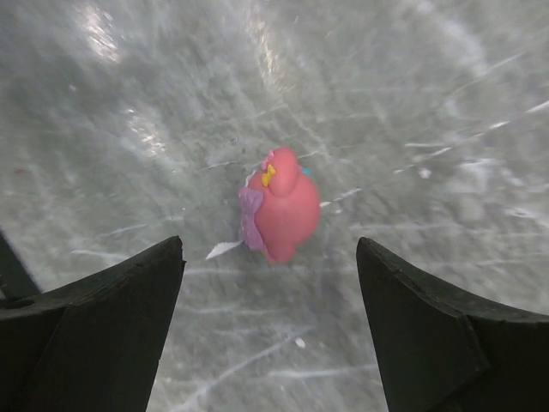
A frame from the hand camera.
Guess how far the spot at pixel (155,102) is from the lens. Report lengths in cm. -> around 19.6 cm
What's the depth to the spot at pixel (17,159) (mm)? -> around 196 mm
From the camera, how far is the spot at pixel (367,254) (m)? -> around 0.129 m
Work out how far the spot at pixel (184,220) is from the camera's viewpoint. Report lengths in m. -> around 0.211 m
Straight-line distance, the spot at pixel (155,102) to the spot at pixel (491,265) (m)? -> around 0.247 m
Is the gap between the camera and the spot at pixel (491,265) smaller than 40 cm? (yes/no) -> yes
